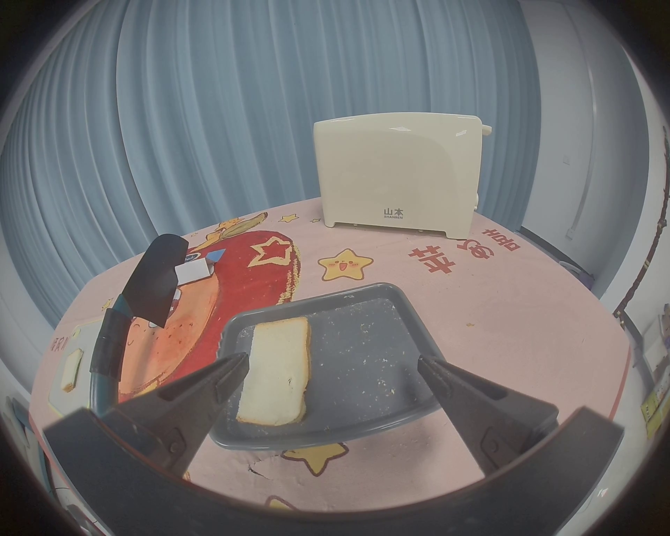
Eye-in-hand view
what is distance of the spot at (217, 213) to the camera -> 82.7 cm.
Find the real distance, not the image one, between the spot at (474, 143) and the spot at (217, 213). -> 103.9 cm.
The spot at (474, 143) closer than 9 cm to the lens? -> No.
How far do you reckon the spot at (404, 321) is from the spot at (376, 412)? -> 7.2 cm.
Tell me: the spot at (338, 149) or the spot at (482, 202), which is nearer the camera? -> The spot at (338, 149).
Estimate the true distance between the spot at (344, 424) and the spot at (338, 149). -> 27.8 cm.
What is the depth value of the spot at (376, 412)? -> 8.9 cm.
